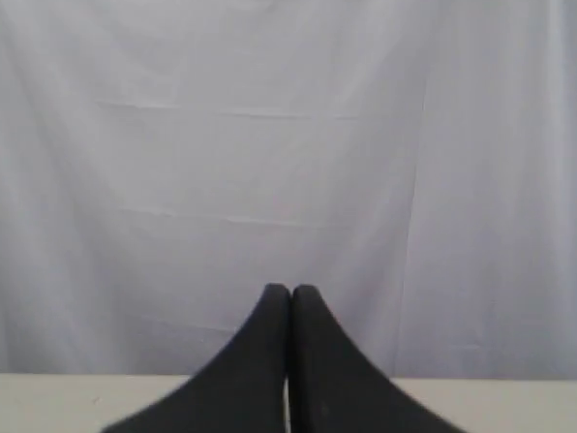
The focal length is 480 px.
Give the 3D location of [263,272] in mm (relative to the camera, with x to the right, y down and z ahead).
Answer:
(-58, 131, 1117)

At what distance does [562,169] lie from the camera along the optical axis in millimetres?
956

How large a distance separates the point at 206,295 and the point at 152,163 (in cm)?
33.5

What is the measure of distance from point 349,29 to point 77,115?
1.985 ft

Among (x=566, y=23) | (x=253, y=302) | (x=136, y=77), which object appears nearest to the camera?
(x=566, y=23)

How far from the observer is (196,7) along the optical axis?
3.142ft

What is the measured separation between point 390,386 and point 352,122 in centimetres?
96.3

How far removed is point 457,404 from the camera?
27.06 inches

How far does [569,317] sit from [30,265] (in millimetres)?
1192

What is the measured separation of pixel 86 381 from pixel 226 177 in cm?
48.1

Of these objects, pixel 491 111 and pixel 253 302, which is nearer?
pixel 491 111

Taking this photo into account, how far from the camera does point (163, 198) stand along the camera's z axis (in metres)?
1.072

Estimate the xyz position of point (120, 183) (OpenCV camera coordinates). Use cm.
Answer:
(-37.7, -7.4, 106.4)

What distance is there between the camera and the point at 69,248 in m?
1.101

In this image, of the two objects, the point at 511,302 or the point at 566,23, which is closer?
the point at 566,23

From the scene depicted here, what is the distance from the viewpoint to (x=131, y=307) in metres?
1.142

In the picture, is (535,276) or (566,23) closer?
(566,23)

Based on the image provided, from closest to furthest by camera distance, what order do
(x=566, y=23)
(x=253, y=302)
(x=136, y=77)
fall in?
(x=566, y=23), (x=136, y=77), (x=253, y=302)

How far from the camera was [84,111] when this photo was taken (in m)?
1.027

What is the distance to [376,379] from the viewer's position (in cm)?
7.8

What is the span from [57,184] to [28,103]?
0.185 meters

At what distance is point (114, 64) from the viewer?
1000mm

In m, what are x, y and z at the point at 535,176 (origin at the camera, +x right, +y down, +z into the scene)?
(0.500, -0.081, 0.982)
